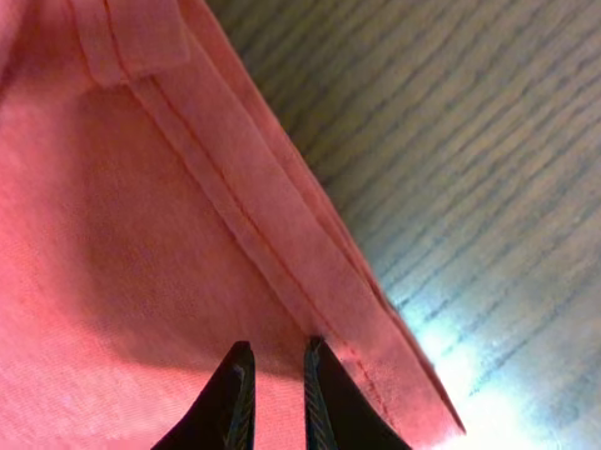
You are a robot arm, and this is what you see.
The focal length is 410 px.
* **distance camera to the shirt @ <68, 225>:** 9.6 cm.
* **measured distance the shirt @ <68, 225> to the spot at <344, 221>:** 6.8 cm.
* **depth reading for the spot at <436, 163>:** 9.8 cm.
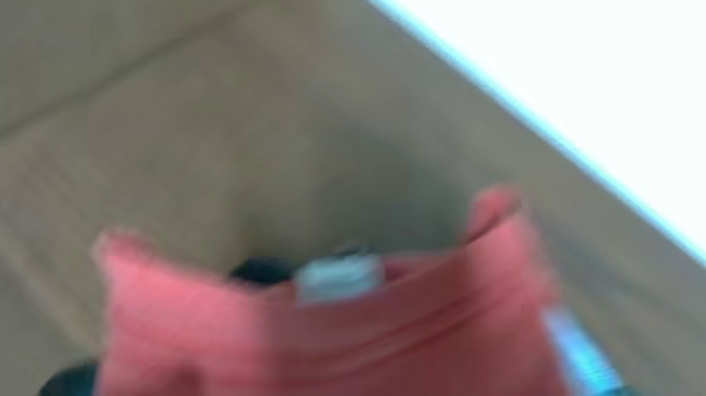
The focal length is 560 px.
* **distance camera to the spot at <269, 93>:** 41.9 cm.
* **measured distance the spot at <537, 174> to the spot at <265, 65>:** 23.2 cm.
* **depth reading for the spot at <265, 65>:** 43.3 cm.
